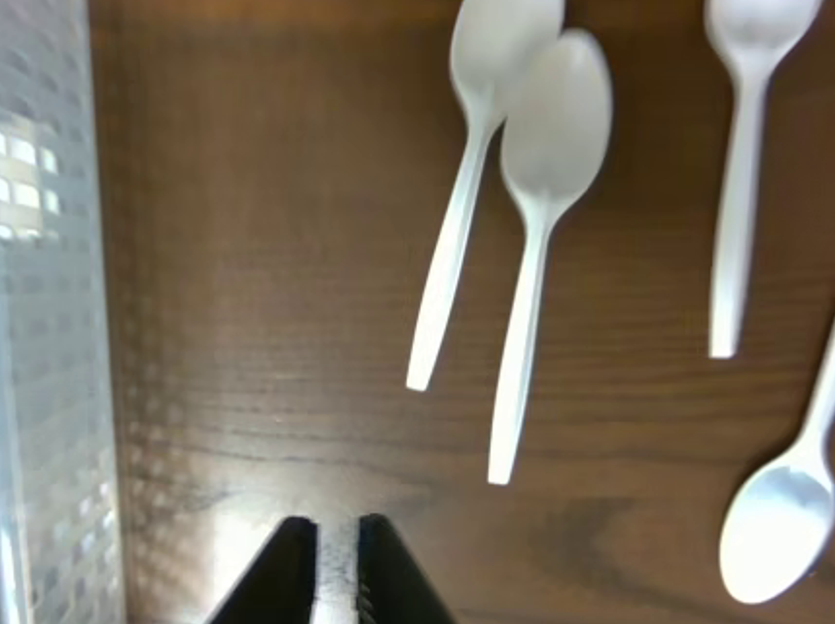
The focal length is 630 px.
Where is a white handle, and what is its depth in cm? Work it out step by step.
Pixel: (458, 222)
Endpoints: (415, 390), (480, 129)
Size in pixels = √((480 − 415)² + (390 − 129)²) = 269 px
True size ≈ 10.3 cm
Distance = focal length × true size / size in pixels = 630 × 10.3 / 269 = 24.1 cm
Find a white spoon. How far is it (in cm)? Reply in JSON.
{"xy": [787, 502], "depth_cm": 24.1}
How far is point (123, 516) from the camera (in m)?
0.267
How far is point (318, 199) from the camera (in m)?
0.248
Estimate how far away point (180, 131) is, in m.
0.250
